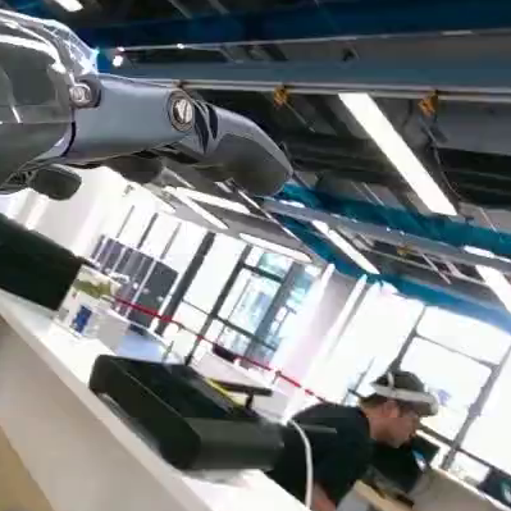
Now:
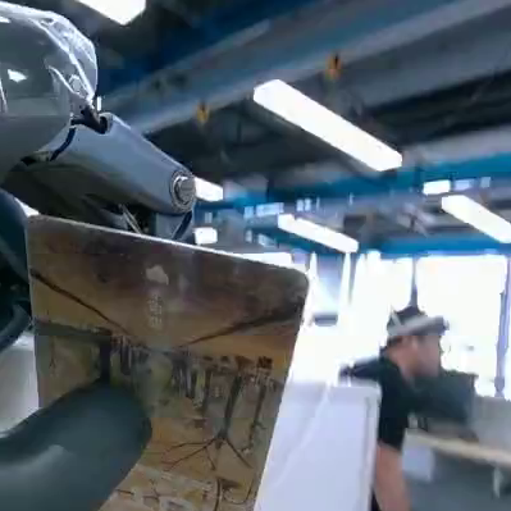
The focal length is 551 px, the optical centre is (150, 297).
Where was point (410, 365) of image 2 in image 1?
[380, 429]
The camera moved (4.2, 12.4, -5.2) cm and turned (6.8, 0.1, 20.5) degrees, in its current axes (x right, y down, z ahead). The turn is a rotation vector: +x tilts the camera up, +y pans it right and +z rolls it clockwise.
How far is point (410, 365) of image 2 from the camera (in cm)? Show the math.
In image 1: (380, 429)
Lens distortion: small
With the camera's turn undone = (380, 429) rotated by (-6.8, -0.1, -20.5) degrees = (429, 406)
Shift in y = 406 - 365 = 41 px
Pixels from centre = 406 - 297 = 109 px
Depth = (focal length * move down - pixels from centre * move ahead) / shift = (551 * 12.4 - 109 * (-5.2)) / 41 = (6832.4 - (-566.8)) / 41 = 7399.2 / 41 = 180.5 cm
